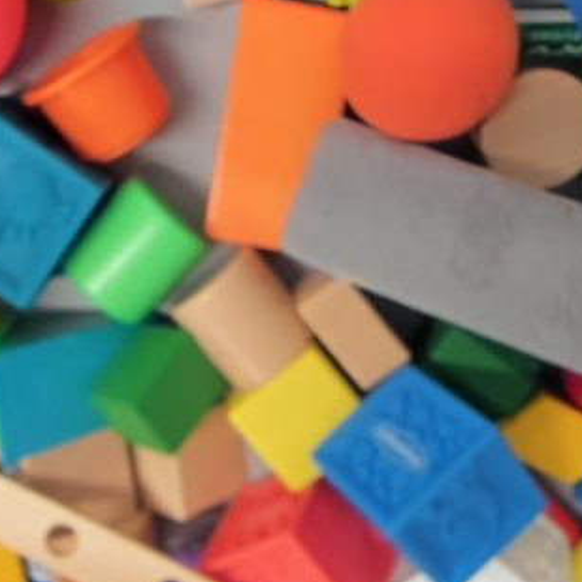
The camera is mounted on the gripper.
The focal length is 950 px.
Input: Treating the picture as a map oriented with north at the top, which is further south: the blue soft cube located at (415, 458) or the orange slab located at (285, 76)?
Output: the blue soft cube
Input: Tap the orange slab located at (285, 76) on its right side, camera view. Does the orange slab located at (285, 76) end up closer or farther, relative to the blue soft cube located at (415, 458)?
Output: farther
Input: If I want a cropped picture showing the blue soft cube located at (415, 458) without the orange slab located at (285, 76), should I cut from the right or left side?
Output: left
